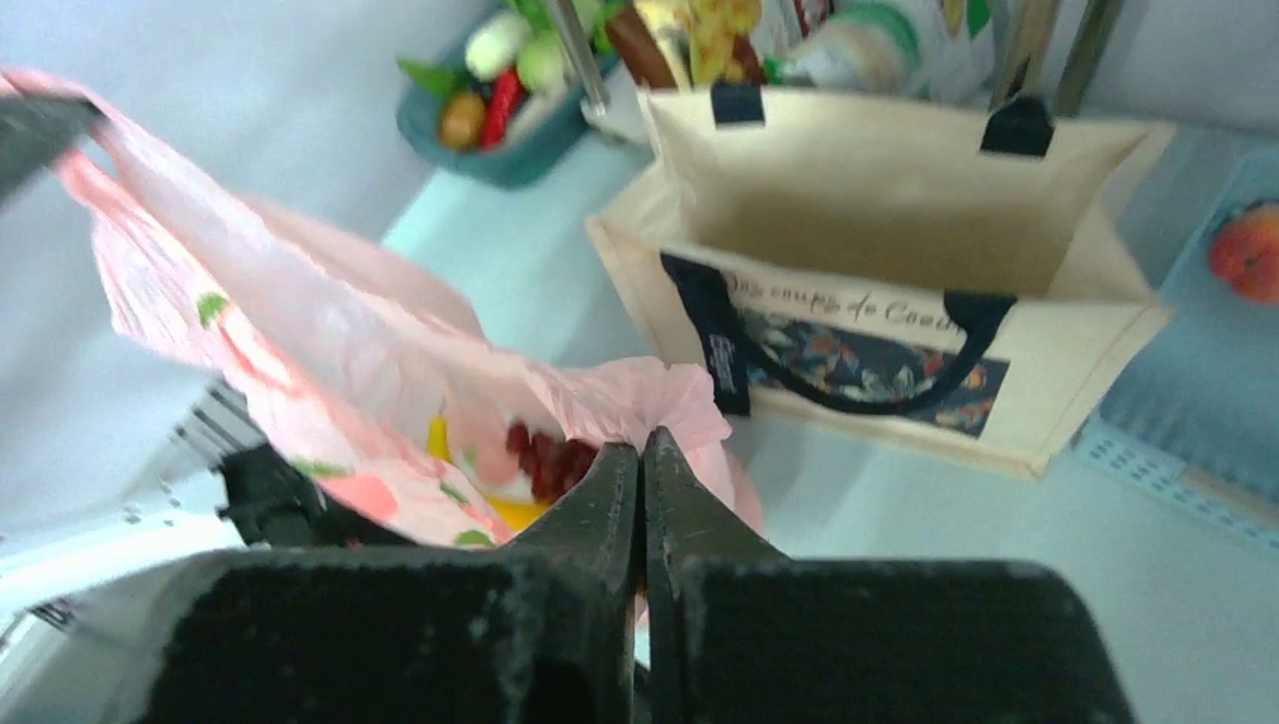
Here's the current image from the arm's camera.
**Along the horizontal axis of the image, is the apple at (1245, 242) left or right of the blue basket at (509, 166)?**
right

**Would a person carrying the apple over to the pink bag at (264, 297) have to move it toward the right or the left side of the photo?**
left

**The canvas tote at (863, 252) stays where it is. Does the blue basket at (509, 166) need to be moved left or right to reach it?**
right

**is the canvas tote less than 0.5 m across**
yes

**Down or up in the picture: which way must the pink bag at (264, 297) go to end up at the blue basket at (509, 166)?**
up

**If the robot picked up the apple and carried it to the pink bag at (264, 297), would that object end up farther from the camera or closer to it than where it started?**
closer

